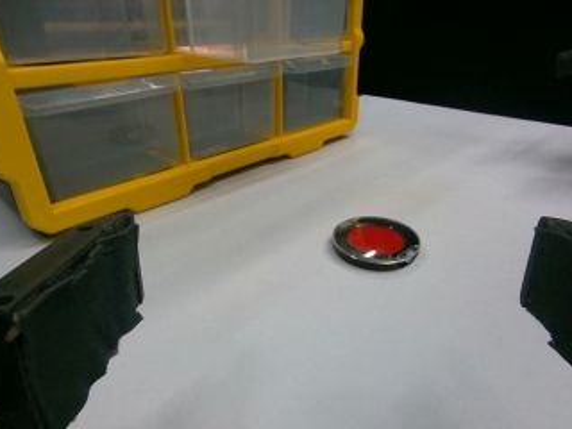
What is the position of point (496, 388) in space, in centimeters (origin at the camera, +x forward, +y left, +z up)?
(17.5, -9.7, -8.0)

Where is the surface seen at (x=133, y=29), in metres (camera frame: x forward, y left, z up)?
(0.293, 0.115, 0.139)

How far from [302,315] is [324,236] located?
87mm

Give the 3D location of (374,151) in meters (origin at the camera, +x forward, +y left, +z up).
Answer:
(0.471, -0.108, 0.077)

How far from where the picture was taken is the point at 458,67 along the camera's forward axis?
28.64 inches

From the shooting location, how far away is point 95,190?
0.310 m

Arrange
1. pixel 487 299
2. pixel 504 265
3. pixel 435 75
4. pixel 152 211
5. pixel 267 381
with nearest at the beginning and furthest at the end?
1. pixel 267 381
2. pixel 487 299
3. pixel 504 265
4. pixel 152 211
5. pixel 435 75

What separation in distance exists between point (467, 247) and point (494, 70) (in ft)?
1.814

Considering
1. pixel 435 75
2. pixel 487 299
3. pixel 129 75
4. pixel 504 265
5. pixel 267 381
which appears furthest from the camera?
pixel 435 75

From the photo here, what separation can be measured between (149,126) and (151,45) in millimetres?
63

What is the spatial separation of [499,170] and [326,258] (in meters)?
0.259

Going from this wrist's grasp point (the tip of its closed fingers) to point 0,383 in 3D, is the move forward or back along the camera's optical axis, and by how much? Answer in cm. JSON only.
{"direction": "back", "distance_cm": 5.4}

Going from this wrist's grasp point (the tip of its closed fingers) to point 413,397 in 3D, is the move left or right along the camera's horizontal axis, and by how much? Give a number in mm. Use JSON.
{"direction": "right", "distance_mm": 45}

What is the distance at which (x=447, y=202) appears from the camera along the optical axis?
1.129 feet

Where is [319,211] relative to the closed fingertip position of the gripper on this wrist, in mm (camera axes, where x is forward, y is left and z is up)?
(219, -16, 10)

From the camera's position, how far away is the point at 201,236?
0.971 ft

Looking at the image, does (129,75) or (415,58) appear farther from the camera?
(415,58)

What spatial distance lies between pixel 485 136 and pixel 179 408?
0.511m

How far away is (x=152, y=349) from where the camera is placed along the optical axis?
198mm

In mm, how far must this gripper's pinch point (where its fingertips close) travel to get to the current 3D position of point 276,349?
105

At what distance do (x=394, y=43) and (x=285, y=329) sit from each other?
75.9 cm

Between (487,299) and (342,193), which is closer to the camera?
(487,299)

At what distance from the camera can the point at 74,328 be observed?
0.069 m

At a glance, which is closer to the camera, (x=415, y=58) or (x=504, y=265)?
(x=504, y=265)

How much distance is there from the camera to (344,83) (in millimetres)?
490

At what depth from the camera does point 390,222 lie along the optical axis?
0.294 m

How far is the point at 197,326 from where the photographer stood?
0.213 metres
